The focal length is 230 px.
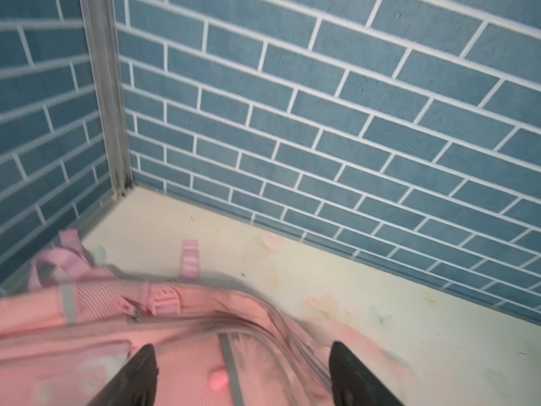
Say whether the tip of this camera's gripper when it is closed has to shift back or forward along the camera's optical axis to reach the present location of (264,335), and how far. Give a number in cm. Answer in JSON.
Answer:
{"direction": "forward", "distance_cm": 17.3}

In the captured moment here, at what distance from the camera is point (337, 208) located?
493 mm

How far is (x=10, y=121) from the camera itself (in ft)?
0.816

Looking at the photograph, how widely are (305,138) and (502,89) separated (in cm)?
25.4

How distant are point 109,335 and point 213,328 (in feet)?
0.376

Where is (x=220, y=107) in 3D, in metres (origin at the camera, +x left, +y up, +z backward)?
(0.092, 0.157, -0.407)

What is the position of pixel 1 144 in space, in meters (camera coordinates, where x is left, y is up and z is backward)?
(0.332, 0.070, -0.243)

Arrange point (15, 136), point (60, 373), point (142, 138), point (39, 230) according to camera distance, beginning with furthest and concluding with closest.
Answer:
point (142, 138)
point (39, 230)
point (15, 136)
point (60, 373)

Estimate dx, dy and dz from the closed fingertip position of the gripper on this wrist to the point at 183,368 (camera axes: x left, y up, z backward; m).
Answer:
(0.078, -0.105, -0.130)

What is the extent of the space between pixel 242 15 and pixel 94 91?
27.5cm

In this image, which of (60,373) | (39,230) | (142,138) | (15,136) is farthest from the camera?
(142,138)

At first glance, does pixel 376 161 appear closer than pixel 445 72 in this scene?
No

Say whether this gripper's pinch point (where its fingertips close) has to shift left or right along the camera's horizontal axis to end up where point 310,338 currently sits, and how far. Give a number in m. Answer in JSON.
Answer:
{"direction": "right", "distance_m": 0.063}

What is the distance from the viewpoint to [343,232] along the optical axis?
1.723 ft

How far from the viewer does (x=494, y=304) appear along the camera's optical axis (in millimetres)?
582

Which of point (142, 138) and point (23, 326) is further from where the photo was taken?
point (142, 138)

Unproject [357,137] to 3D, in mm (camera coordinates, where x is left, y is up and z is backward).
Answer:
(-142, 100, -413)

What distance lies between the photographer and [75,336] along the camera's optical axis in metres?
0.208

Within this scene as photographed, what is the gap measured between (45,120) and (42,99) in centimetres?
2.6

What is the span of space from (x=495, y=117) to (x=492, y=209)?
0.163 meters

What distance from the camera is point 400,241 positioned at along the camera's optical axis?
1.707 ft

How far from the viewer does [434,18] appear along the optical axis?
32.8 cm

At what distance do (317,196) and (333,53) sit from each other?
227mm

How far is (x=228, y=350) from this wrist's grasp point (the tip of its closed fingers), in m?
0.179

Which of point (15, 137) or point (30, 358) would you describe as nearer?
point (30, 358)

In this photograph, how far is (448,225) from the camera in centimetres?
48.5

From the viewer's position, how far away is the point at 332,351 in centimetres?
8.7
